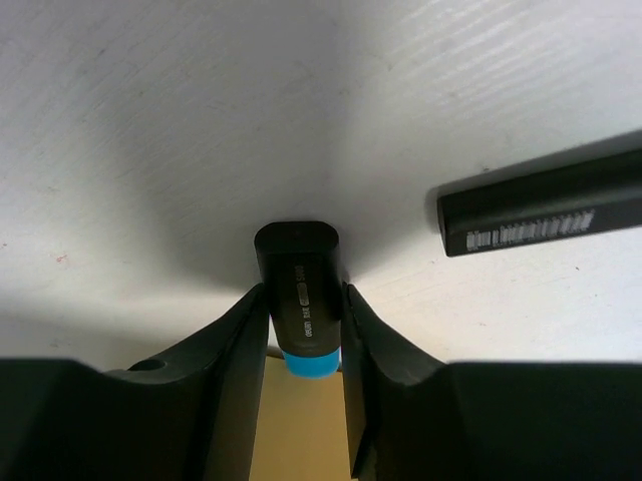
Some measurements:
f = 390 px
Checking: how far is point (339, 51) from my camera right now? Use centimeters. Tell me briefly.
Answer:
The camera's distance to point (339, 51) comes out to 7.5 cm.
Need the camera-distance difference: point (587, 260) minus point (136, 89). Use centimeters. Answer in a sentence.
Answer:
Measured from the camera, point (587, 260) sits behind point (136, 89) by 7.2 cm.
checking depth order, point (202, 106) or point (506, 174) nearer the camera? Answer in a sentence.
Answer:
In this photo, of point (202, 106) and point (506, 174), the one closer to the camera is point (202, 106).
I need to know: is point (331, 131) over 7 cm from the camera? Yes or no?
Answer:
Yes
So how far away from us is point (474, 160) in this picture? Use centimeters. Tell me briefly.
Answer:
In camera coordinates, point (474, 160) has a depth of 10.2 cm.
